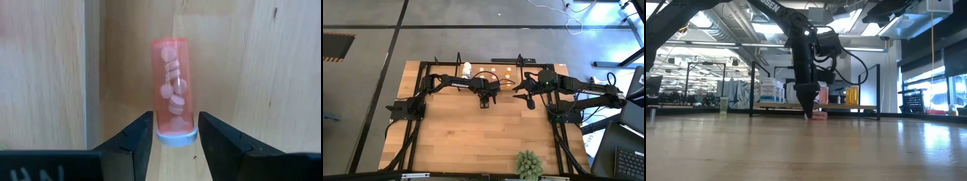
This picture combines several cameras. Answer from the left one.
the pale pink bottle located at (x=172, y=90) up/down offset (gripper frame) ... 19 mm up
the white cap located at (x=176, y=136) fingertip range ... 14 mm
